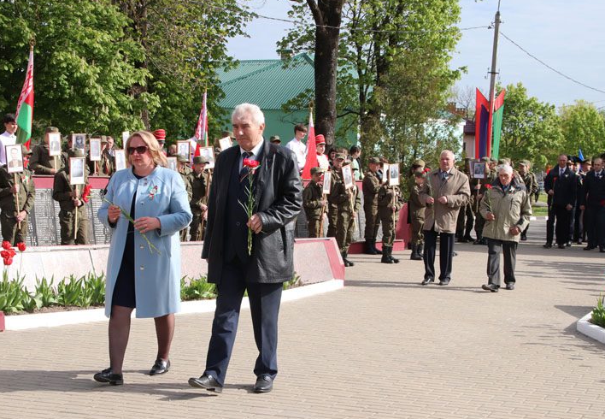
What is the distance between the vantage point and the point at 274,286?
704 centimetres

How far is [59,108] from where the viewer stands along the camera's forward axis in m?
30.5

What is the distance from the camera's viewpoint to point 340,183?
17407mm

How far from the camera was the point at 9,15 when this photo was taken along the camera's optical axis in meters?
29.6

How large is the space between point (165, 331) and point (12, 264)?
3.80 metres

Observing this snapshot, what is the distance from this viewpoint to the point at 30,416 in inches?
242

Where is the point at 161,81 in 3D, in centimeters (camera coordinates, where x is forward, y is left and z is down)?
(3496, 504, -458)

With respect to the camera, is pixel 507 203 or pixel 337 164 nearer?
pixel 507 203

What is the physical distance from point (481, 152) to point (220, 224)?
22676 millimetres

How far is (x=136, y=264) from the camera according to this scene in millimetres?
7122

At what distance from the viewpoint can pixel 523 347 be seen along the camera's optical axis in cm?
958

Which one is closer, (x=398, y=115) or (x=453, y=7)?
(x=398, y=115)

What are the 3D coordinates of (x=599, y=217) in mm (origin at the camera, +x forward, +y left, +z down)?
(22594, -6864, 188)

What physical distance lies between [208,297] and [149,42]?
22.7 m

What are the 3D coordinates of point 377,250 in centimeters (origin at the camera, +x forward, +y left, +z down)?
(2029, -155, 86)

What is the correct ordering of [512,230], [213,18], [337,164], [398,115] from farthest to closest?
[213,18] > [398,115] > [337,164] > [512,230]

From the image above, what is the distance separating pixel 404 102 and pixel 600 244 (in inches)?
263

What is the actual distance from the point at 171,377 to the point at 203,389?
0.51 m

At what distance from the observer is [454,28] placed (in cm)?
4502

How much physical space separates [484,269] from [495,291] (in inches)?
126

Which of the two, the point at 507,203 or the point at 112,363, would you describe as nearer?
the point at 112,363

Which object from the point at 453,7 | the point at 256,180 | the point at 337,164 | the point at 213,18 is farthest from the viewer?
the point at 453,7

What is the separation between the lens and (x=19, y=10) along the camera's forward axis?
2989 cm
